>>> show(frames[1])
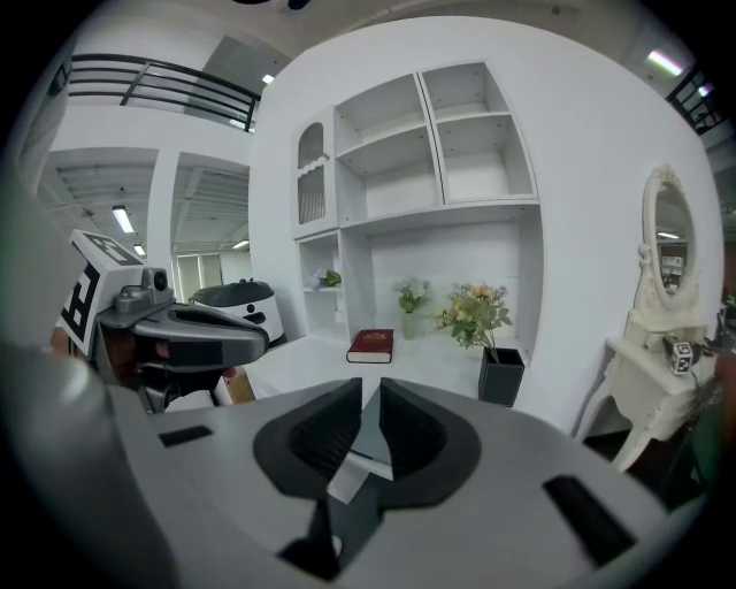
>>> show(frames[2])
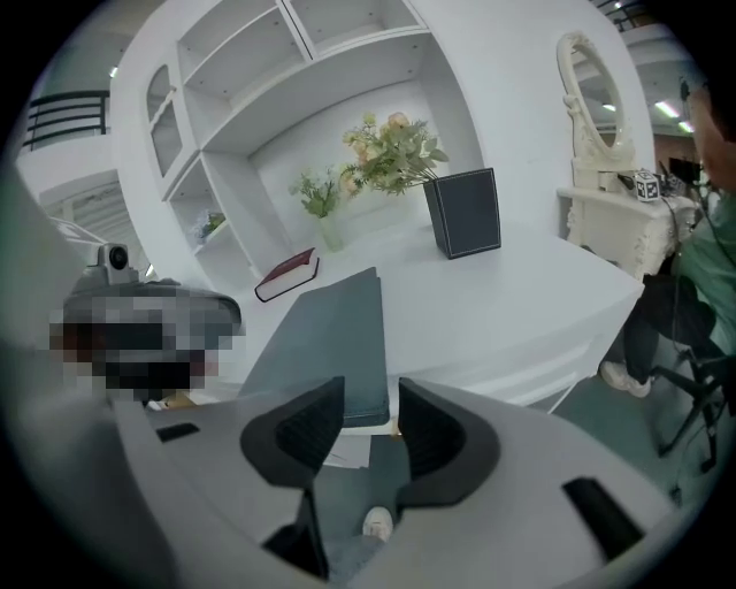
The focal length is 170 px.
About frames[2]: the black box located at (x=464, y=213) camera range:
21.5 centimeters
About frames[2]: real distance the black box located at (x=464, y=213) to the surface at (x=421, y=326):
17.2 centimeters
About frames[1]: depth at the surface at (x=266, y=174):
128.3 centimeters
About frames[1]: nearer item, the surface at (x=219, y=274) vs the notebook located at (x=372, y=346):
the notebook located at (x=372, y=346)
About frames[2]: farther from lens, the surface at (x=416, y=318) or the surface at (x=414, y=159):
the surface at (x=414, y=159)
